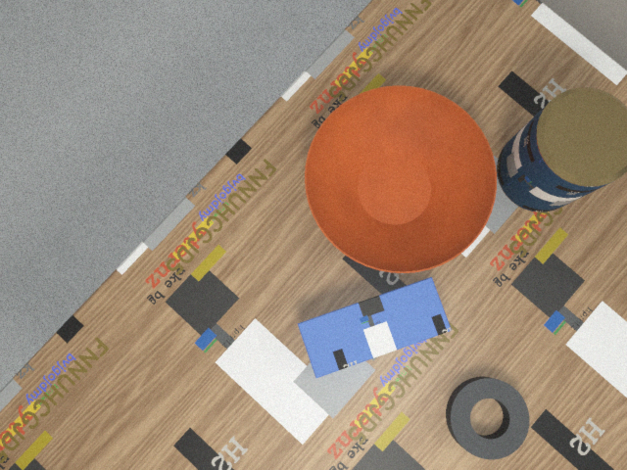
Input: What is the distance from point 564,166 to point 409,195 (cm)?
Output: 14
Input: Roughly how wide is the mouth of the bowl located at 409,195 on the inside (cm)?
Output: 15
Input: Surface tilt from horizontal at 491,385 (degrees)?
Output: 0
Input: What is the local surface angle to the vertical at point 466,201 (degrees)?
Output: 48
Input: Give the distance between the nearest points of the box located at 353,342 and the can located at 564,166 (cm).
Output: 10
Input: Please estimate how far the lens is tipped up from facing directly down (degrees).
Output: 8
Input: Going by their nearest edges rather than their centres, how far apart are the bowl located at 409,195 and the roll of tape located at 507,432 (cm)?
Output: 10
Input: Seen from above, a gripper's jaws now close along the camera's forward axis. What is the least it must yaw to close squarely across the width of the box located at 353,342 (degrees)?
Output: 19
